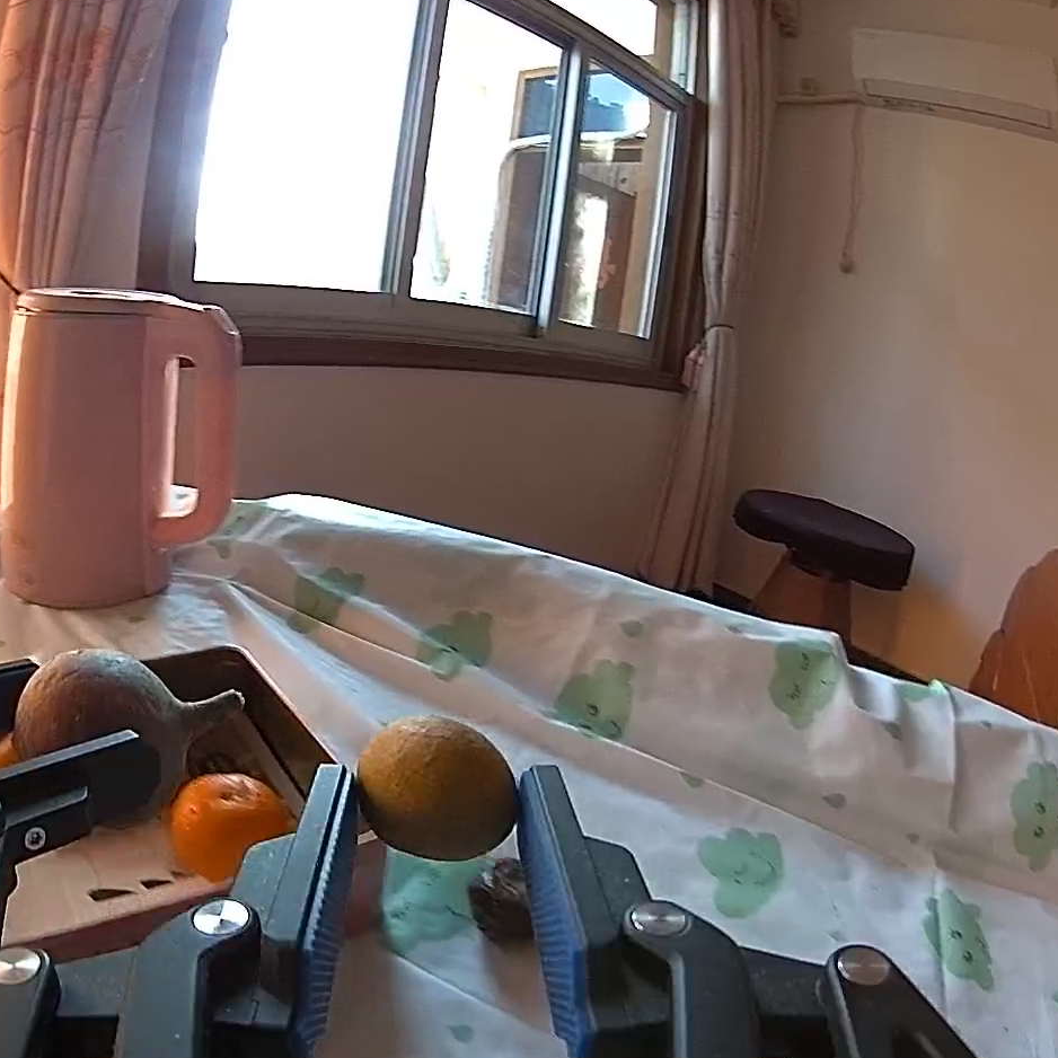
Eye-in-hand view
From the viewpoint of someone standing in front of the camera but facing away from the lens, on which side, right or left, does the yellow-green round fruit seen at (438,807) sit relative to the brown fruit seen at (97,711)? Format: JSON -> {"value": "right"}
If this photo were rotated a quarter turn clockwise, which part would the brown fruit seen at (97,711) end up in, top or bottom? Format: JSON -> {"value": "top"}
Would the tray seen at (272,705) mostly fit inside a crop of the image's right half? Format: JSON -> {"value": "no"}
